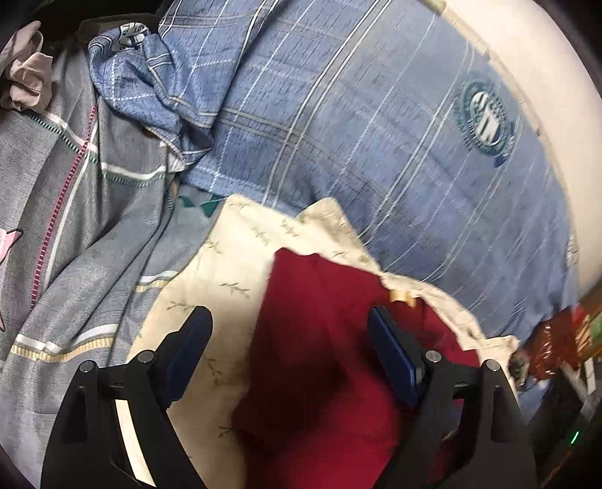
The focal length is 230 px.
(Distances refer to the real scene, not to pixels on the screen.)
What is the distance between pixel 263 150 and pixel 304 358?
0.751 feet

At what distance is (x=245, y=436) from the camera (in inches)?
4.48

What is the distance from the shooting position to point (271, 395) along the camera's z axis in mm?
132

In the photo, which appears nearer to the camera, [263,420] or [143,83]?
[263,420]

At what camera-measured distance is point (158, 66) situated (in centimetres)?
17.6

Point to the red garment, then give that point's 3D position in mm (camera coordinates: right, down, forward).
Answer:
(320, 339), at (23, 69, 161)

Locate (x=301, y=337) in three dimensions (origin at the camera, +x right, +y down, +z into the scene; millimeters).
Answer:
(9, 67, 160)

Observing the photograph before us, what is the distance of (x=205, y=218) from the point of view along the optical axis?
225 millimetres

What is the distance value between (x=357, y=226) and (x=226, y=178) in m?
0.186

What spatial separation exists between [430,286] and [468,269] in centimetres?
8.6

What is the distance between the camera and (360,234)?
0.305 m

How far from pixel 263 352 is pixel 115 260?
14.7 centimetres

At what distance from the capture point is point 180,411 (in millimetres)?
112

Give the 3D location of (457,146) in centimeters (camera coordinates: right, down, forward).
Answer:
(24.2, -14.4, 24.6)

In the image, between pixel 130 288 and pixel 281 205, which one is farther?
pixel 281 205

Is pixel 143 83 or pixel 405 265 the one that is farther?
pixel 405 265

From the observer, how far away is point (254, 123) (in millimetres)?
250

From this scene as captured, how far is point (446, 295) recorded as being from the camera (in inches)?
13.39
